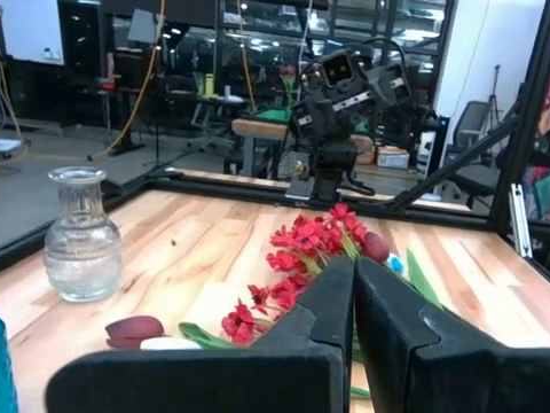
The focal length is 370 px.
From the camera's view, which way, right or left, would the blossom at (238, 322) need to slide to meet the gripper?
right
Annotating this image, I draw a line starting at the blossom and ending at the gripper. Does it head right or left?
right
